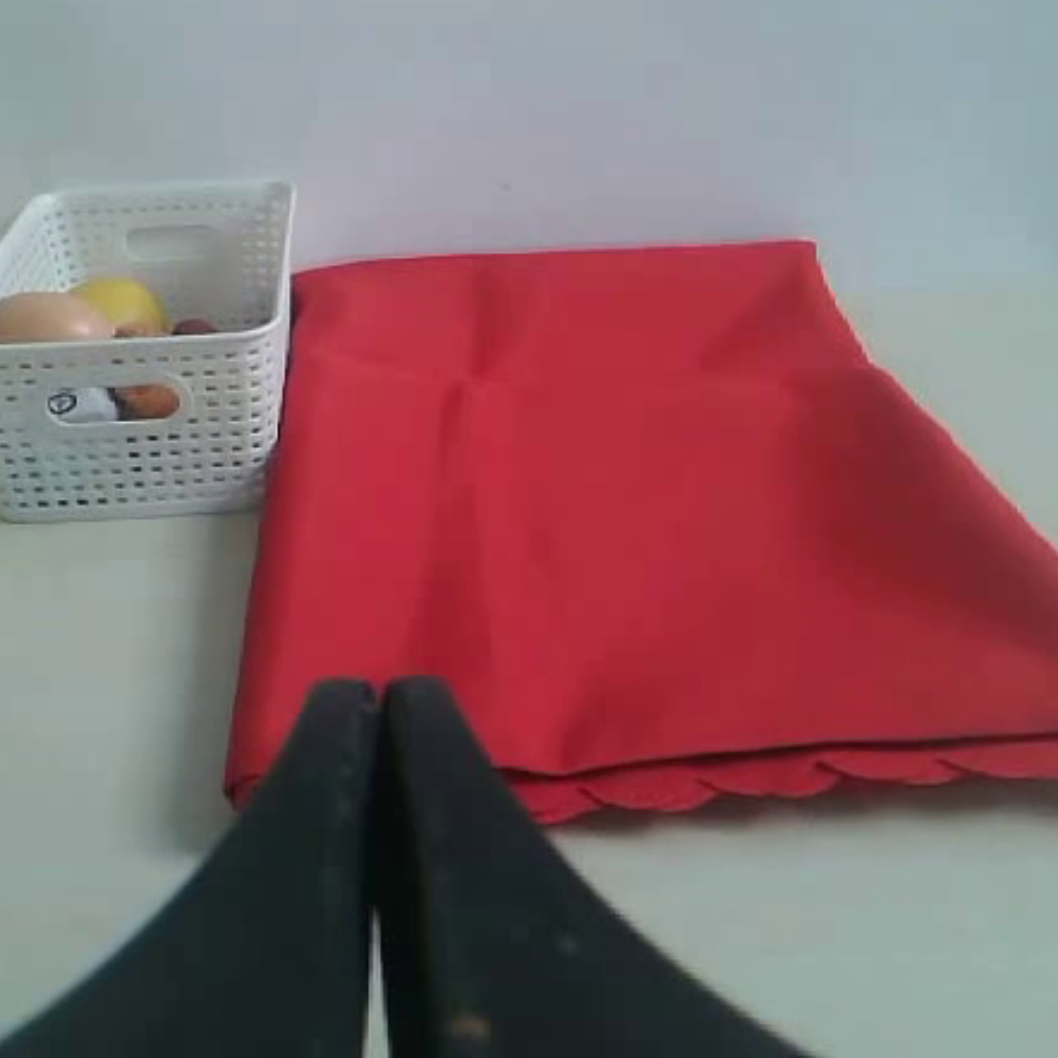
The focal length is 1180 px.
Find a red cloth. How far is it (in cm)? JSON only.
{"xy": [642, 484], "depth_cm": 51.7}
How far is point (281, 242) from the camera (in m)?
0.616
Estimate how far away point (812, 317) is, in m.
0.627
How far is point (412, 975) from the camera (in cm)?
8.1
